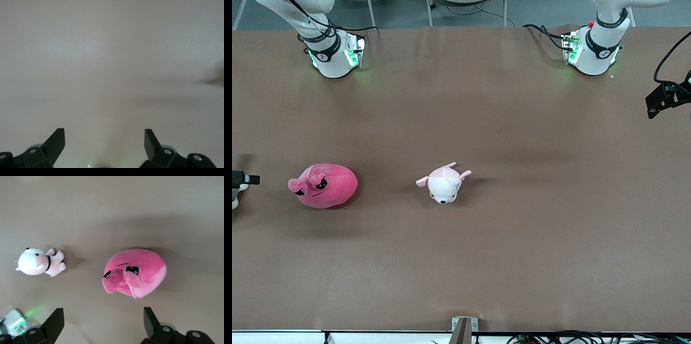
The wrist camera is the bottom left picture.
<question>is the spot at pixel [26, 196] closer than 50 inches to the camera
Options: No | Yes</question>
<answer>Yes</answer>
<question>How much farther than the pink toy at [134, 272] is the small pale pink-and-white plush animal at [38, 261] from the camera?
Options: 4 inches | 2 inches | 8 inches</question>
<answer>8 inches</answer>
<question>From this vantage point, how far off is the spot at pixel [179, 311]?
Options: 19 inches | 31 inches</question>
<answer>19 inches</answer>
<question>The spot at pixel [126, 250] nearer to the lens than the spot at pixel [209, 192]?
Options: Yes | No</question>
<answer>No</answer>
